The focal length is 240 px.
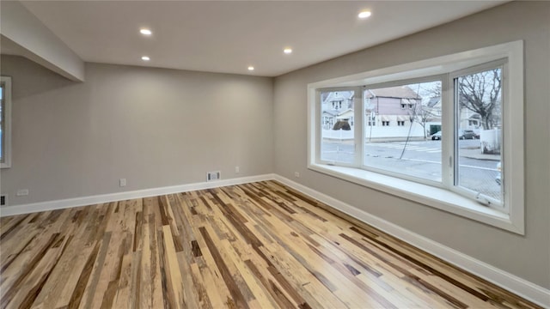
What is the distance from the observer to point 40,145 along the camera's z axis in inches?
155

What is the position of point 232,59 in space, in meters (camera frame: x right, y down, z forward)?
(-0.71, -1.58, 4.05)

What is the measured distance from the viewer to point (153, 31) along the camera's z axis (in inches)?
109

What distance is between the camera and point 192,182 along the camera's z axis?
5094 mm

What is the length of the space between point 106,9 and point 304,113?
3.39m

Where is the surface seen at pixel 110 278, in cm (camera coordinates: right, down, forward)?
(-152, 115, 225)

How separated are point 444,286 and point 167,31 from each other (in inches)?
149

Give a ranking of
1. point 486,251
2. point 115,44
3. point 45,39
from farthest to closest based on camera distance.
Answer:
point 115,44 → point 45,39 → point 486,251

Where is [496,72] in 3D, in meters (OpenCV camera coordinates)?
(2.13, -0.79, 2.34)

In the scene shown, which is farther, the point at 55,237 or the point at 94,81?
the point at 94,81

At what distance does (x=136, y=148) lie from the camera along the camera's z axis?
459 centimetres

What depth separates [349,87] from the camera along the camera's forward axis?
13.8 feet

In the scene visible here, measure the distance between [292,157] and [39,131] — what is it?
4.39m

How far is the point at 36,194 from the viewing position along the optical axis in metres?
3.95

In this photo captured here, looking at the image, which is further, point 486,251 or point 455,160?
point 455,160

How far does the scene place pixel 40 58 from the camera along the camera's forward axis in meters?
2.62

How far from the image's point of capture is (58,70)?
320 centimetres

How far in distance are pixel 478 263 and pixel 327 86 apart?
10.2 feet

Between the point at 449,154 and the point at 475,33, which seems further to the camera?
the point at 449,154

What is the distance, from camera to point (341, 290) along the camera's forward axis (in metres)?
2.08

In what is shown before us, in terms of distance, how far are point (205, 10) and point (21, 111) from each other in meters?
3.67

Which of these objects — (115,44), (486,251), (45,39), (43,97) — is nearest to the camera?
(486,251)

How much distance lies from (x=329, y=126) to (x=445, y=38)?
2.38 m
